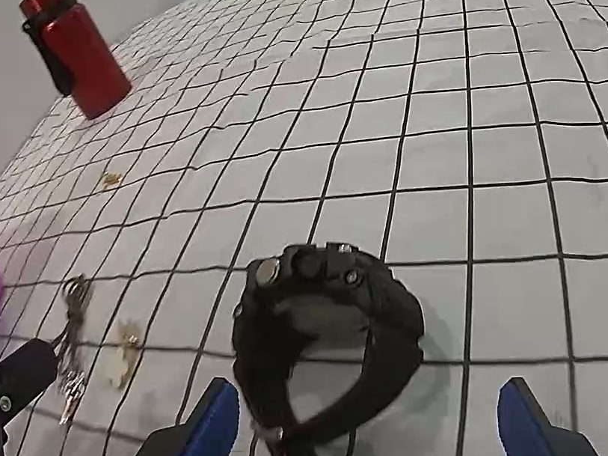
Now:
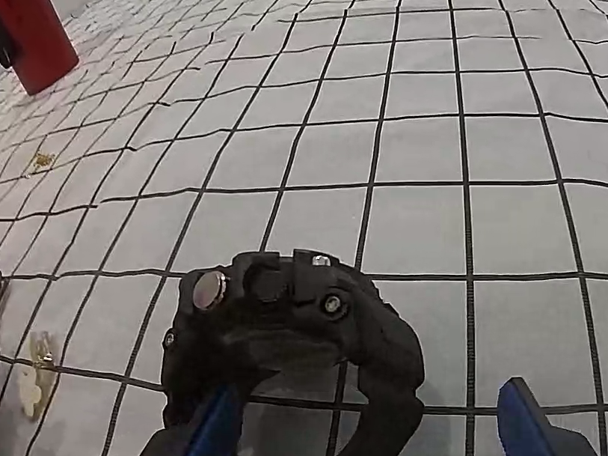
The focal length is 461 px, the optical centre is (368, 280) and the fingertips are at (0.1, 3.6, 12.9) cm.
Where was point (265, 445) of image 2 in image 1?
[311, 391]
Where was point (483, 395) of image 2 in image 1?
[477, 351]
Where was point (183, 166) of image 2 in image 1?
[240, 182]
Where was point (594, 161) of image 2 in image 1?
[581, 160]
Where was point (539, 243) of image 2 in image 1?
[528, 232]
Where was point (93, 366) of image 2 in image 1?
[172, 343]
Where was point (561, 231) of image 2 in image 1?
[546, 222]
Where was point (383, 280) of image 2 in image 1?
[401, 266]
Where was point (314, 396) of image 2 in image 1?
[349, 354]
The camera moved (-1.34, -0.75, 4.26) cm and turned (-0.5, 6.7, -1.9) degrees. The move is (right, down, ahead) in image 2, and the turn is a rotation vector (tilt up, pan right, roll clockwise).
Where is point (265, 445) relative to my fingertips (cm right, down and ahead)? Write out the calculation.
In image 1: (311, 391)
Lens distortion: too large to triangulate
Depth ≈ 12.8 cm
Right of the camera ≈ -3.1 cm
Down from the camera ≈ 4.9 cm
From the fingertips = (right, down, depth) - fingertips = (-3.1, 4.9, 12.8) - (0.1, 3.6, 12.9) = (-3.2, 1.3, -0.1) cm
Between the fingers? maybe
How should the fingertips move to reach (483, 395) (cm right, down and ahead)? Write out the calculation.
In image 1: (477, 351)
Lens distortion: small
Corrected for the turn = (477, 351) rotated by (0.5, -6.7, 1.9) degrees = (419, 348)
Shift in x = 419 - 483 = -64 px
Pixels from centre = 419 - 368 = 51 px
Depth = (focal length × move right - pixels from centre × move ahead) / shift = (461 × (-1.34) - 51 × 4.26) / (-64) = (-617.74 - 217.26) / (-64) = -835 / (-64) = 13.0 cm
Right of the camera ≈ 3.4 cm
Down from the camera ≈ 3.4 cm
From the fingertips = (right, down, depth) - fingertips = (3.4, 3.4, 13.0) - (0.1, 3.6, 12.9) = (3.3, -0.2, 0.1) cm
Between the fingers? maybe
